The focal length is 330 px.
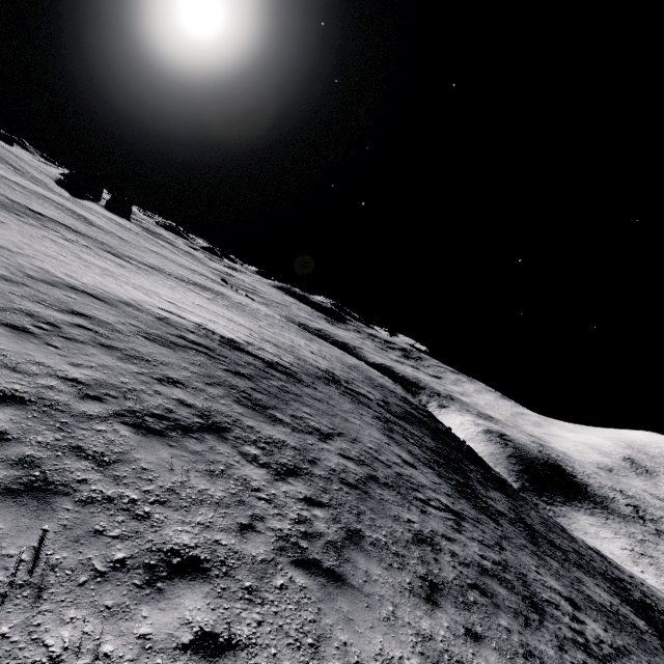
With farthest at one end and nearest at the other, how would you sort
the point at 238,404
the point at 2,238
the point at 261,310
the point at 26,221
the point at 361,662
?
1. the point at 261,310
2. the point at 26,221
3. the point at 2,238
4. the point at 238,404
5. the point at 361,662

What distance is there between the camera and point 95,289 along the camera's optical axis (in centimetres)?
1398

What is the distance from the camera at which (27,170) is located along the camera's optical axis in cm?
4956

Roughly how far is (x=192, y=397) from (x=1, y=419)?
4348 mm

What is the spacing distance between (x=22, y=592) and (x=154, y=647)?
1.42 meters

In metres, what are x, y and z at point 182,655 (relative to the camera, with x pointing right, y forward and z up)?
(-1.59, 3.53, -3.44)

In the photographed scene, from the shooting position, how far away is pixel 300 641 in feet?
14.4

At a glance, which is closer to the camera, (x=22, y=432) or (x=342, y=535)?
(x=22, y=432)

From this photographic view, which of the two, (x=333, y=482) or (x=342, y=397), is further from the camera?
(x=342, y=397)

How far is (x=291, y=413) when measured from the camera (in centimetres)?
1271

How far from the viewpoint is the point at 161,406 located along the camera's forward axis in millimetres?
7941

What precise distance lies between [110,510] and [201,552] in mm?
1409

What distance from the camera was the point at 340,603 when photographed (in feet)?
17.8

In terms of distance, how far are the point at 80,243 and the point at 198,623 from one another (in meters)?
26.1

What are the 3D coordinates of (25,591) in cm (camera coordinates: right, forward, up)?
(-307, 333, -260)

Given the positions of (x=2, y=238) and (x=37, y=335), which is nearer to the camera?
(x=37, y=335)

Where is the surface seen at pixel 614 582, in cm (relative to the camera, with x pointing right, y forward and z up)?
(2093, 2458, -1855)

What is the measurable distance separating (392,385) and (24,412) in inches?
1434

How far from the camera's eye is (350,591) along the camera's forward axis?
579cm

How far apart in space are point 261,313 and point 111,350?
30.0 meters

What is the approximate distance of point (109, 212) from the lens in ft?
233

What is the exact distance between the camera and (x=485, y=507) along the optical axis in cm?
1844

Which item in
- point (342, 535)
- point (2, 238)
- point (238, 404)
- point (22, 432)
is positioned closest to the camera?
point (22, 432)
